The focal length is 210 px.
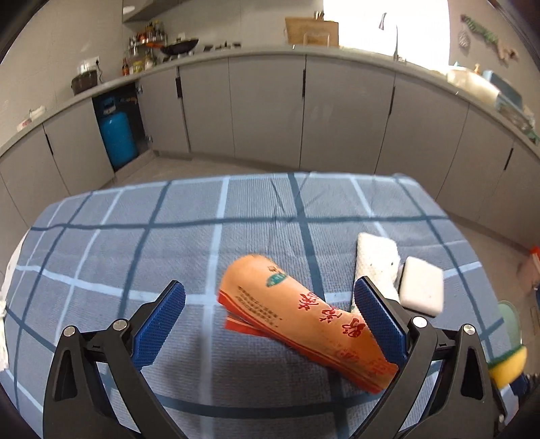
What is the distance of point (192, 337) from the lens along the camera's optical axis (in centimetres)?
15.6

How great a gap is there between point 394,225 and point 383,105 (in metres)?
0.83

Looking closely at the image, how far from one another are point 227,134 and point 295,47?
26.68 inches

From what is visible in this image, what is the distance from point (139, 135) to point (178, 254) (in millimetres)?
1808

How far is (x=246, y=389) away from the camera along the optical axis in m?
0.12

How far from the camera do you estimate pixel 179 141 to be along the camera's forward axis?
4.529ft

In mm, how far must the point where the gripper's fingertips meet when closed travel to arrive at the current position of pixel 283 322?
36

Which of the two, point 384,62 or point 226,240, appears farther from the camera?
point 384,62

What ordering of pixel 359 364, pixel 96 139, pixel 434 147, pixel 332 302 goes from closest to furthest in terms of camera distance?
pixel 359 364, pixel 332 302, pixel 434 147, pixel 96 139

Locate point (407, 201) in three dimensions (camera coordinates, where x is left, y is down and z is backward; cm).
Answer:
(-23.8, -3.4, -29.5)

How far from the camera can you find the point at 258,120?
107.8 cm

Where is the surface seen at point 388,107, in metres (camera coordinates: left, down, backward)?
(-0.572, -0.539, -0.753)

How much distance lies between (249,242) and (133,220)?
0.19 meters

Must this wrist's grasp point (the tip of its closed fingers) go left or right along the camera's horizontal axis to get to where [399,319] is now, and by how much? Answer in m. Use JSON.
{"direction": "right", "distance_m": 0.055}

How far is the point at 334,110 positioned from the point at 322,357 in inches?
40.84

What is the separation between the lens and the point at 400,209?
0.28 meters

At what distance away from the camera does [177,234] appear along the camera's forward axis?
0.25 m

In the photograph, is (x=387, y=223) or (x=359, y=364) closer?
(x=359, y=364)

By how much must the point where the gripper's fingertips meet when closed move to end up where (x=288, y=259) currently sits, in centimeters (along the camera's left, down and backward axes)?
(-2.2, 0.6, -8.8)

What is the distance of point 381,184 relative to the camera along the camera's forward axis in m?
0.33

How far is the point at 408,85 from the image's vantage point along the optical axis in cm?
63.3

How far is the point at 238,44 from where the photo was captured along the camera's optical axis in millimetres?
1062

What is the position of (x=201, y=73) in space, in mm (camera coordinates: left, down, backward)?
(395, -887, -975)

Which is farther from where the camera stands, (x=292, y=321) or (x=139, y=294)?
(x=139, y=294)

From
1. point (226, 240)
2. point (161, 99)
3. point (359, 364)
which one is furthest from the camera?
point (161, 99)

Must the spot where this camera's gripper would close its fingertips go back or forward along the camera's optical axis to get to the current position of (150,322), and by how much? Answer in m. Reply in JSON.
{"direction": "back", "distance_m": 0.062}

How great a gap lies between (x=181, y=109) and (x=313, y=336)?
148.4 cm
